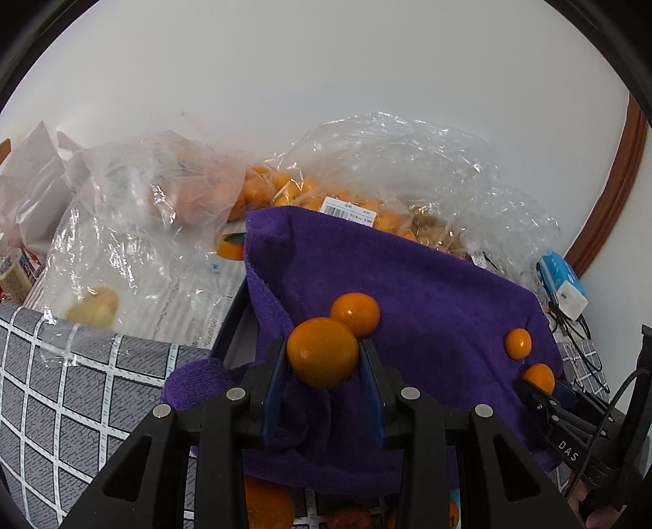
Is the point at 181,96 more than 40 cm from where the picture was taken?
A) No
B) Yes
A
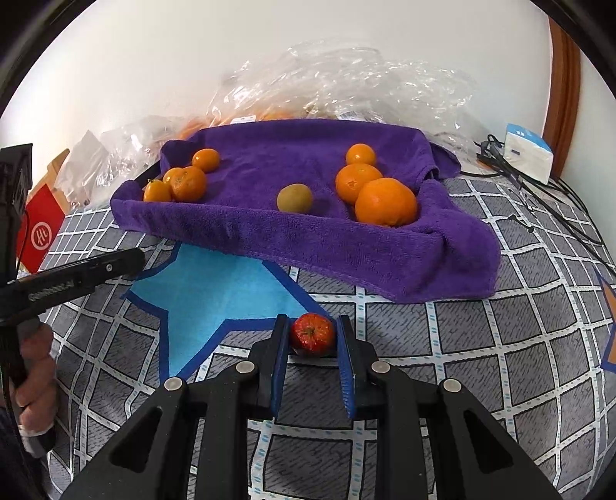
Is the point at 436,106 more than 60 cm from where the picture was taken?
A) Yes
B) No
B
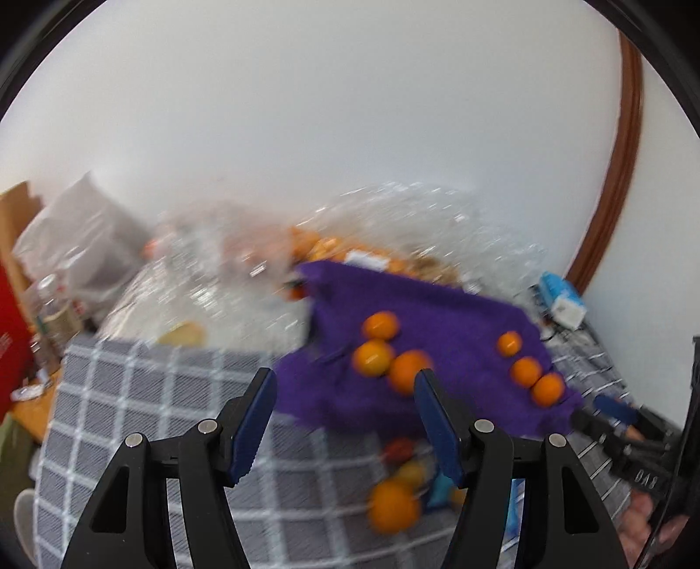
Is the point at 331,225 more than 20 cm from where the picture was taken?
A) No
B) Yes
B
